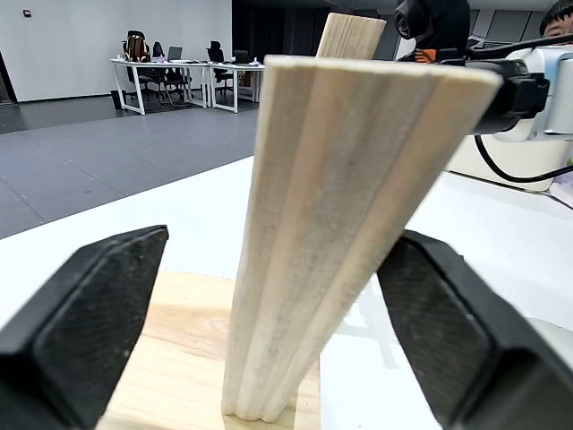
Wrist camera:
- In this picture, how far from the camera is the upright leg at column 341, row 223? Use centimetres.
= 6.7
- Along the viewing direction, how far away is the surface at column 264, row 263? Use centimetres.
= 8.1
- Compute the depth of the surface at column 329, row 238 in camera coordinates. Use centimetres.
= 6.9
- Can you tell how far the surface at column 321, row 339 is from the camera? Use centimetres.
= 10.1
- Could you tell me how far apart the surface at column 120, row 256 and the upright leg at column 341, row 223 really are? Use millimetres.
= 59
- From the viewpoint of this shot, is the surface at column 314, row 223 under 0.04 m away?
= No.
